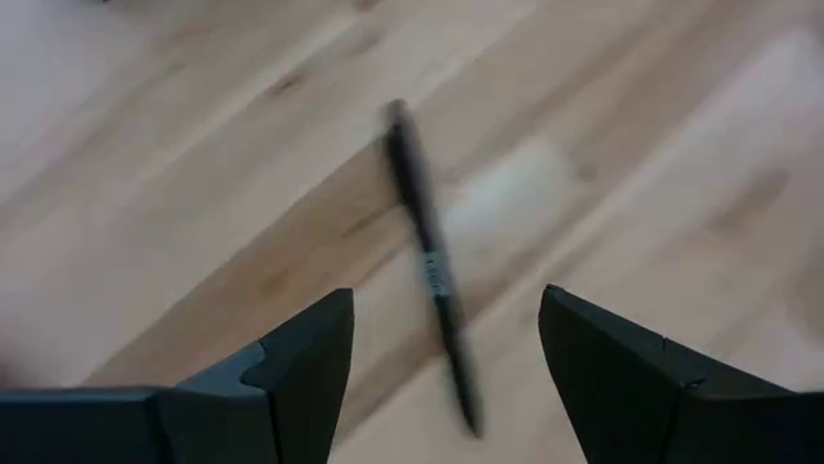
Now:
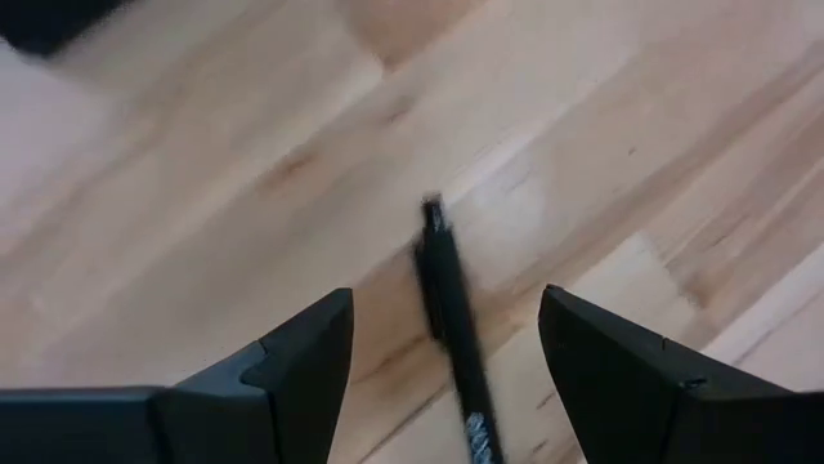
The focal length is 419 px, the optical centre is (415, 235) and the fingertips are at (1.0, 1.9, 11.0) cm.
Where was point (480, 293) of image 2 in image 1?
[436, 170]
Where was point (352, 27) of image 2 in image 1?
out of view
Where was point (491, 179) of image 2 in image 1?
[440, 90]
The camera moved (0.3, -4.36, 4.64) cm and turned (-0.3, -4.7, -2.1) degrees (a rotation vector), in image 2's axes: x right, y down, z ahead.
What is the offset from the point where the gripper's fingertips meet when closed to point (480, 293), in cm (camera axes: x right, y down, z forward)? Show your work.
Same point in image 1: (436, 170)
Lens distortion: small
Without the rotation = (436, 170) rotated by (0.3, 4.7, 2.1) degrees = (473, 169)
Parallax in y = 169 - 293 = -124 px
Pixels from centre = 169 - 235 = -66 px
Depth = (focal length * move down - pixels from centre * move ahead) / parallax = (419 * (-4.36) - (-66) * 4.64) / (-124) = (-1826.84 - (-306.24)) / (-124) = -1520.6 / (-124) = 12.3 cm
Right of the camera = (x - centre x) * depth / focal length = (480 - 415) * 12.3 / 419 = 1.9 cm
Down from the camera = (y - centre y) * depth / focal length = (293 - 235) * 12.3 / 419 = 1.7 cm
Offset = (right, down, depth) - fingertips = (1.9, 1.7, 12.3) - (1.0, 1.9, 11.0) = (0.9, -0.2, 1.3) cm
If I closed now, would that point be between the fingertips? maybe
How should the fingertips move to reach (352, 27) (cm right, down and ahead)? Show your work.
Same point in image 1: out of view, so can't triangulate
Estimated depth ≈ 12.5 cm
Right of the camera = (x - centre x) * depth / focal length = (352 - 415) * 12.5 / 419 = -1.9 cm
Down from the camera = (y - centre y) * depth / focal length = (27 - 235) * 12.5 / 419 = -6.2 cm
Offset = (right, down, depth) - fingertips = (-1.9, -6.2, 12.5) - (1.0, 1.9, 11.0) = (-2.9, -8.1, 1.5) cm
If I closed now, would that point be between the fingertips? no
